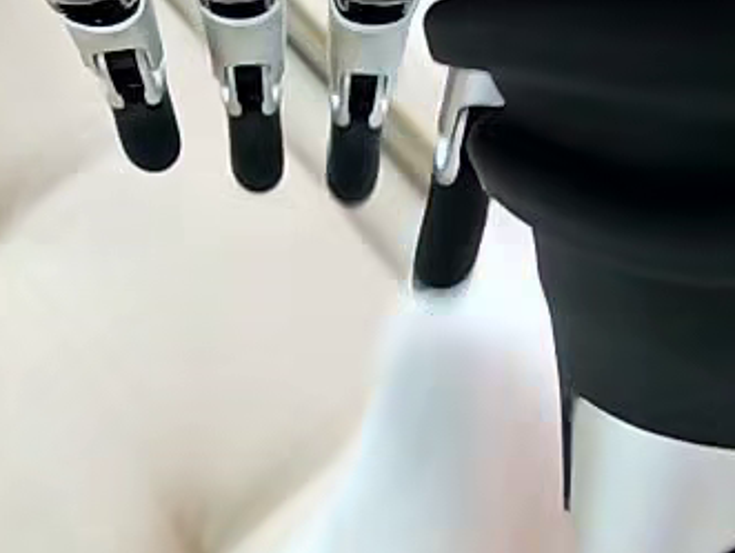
- Give the depth of the spot at pixel <596, 407> relative to the camera. I need it in millimeters.
= 71
- How big is the depth gap between the spot at pixel <462, 116> and the spot at pixel <529, 214>, in millimeters?
= 66
- How far is the spot at pixel <571, 76> from where the picture was taken, in millimeters?
= 54
- What depth does the camera see the spot at pixel <713, 67> at, in millimeters?
= 48
- At what distance from the camera does the spot at pixel <545, 245> appear, in millimeters?
= 69
- how far is the spot at pixel <713, 67> from the spot at pixel <565, 347> in real life
I need it in millimeters.
= 32
- Let me check the distance from the spot at pixel <571, 76> to the spot at pixel <529, 214>. I need it in millimeters.
= 15
- Has the spot at pixel <565, 347> got more than 90 mm of space between it and the camera? Yes or no?
= no
